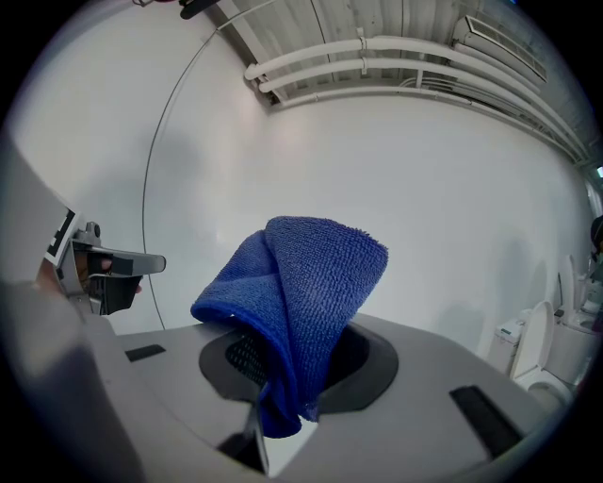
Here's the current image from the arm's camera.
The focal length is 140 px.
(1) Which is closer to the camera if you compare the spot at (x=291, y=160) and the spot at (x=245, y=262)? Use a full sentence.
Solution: Between the spot at (x=245, y=262) and the spot at (x=291, y=160), the nearer to the camera turns out to be the spot at (x=245, y=262).
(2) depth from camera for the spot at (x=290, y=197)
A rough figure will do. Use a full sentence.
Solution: From the lens, the spot at (x=290, y=197) is about 1017 mm away.
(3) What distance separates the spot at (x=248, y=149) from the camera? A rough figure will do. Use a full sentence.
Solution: The estimated depth of the spot at (x=248, y=149) from the camera is 1011 mm.
